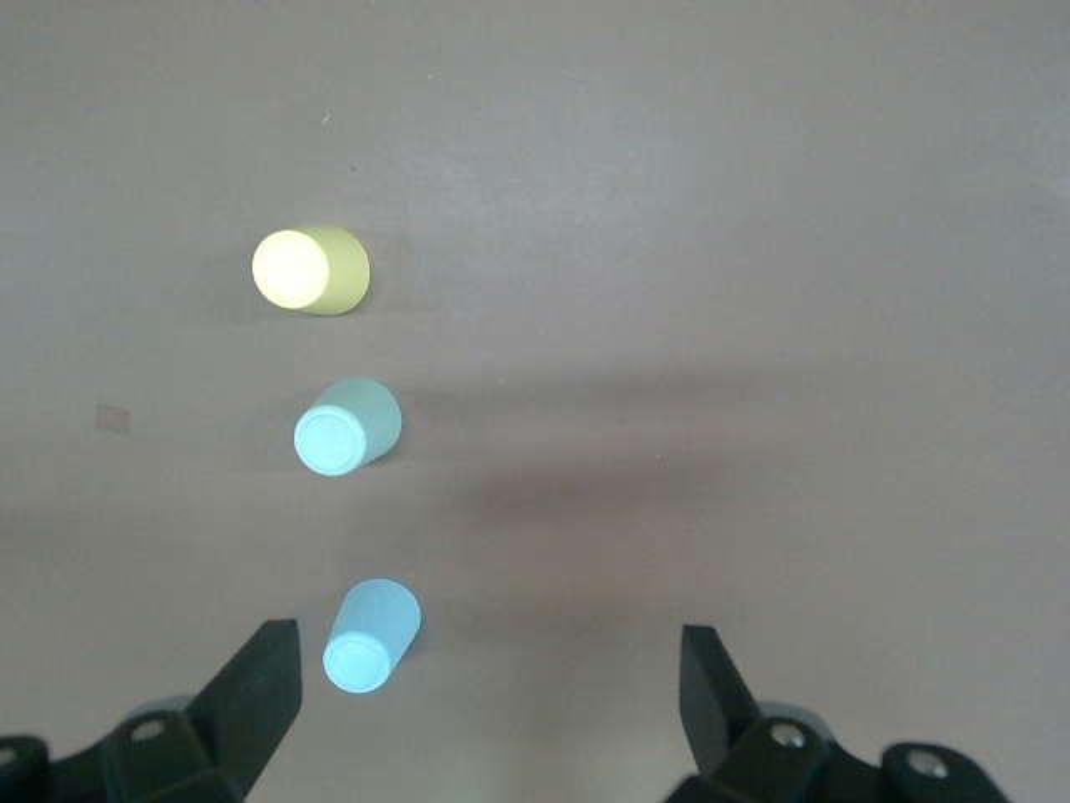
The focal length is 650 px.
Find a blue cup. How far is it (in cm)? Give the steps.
Pixel: (377, 623)
Edges: (336, 619), (403, 653)
Apparent span = sqrt((403 - 336)^2 + (653 - 619)^2) = 75 px
True span ≈ 6.0 cm
Distance = focal length * true span / apparent span = 650 * 6.0 / 75 = 52.0 cm
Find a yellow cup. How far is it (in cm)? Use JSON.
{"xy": [310, 268], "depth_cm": 47.2}
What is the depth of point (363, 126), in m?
0.529
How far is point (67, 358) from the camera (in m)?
0.569
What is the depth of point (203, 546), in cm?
60.1
